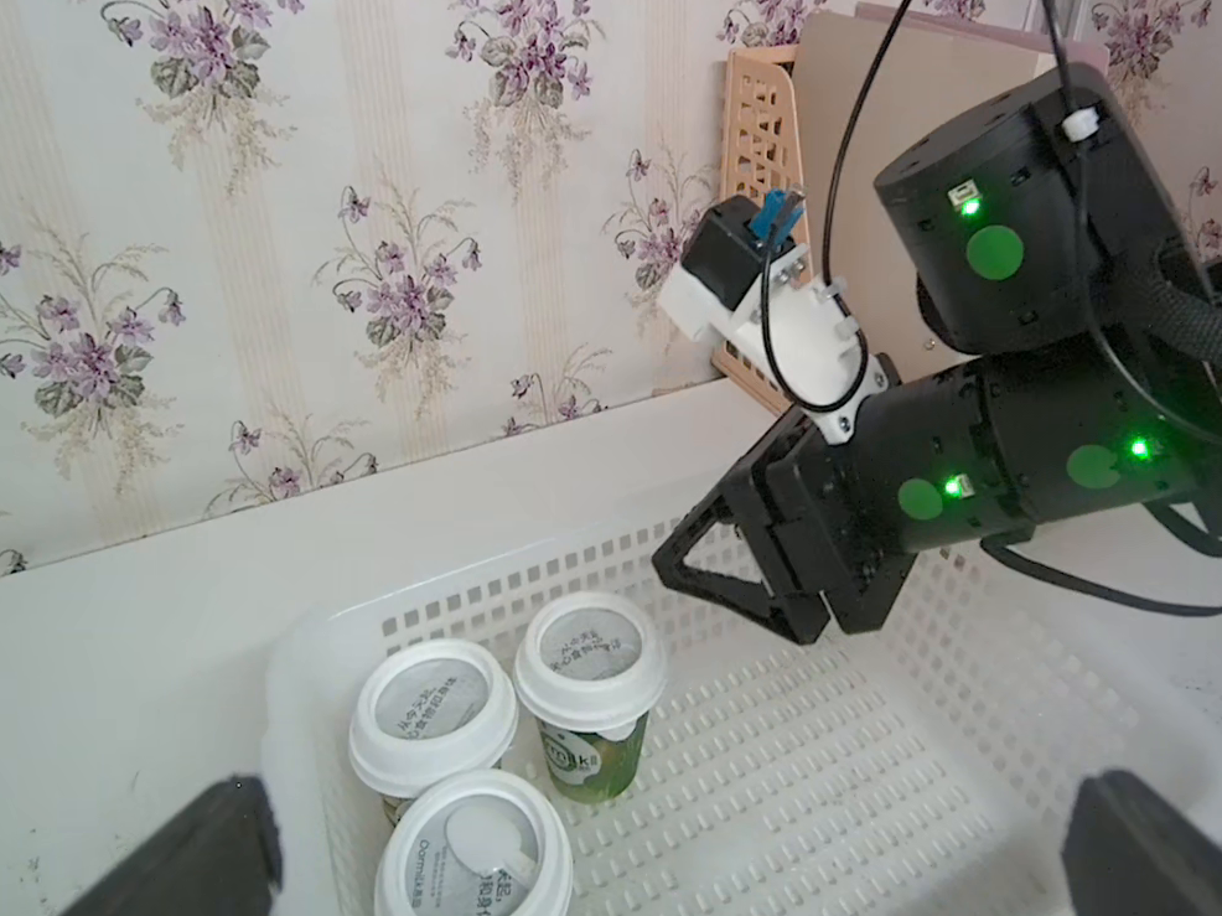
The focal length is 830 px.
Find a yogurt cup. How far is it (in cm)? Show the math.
Position in the image: (596, 648)
Opposite edges: (516, 671), (647, 714)
Size in pixels = √((647 - 516)² + (714 - 671)²) = 138 px
Actual size ≈ 6.3 cm
Distance = focal length · actual size / size in pixels = 830 · 6.3 / 138 = 37.9 cm
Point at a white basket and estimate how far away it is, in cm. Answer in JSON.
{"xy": [819, 865], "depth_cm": 39.2}
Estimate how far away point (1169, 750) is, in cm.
35.7
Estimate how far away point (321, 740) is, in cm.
33.5
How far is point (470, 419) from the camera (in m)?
0.712
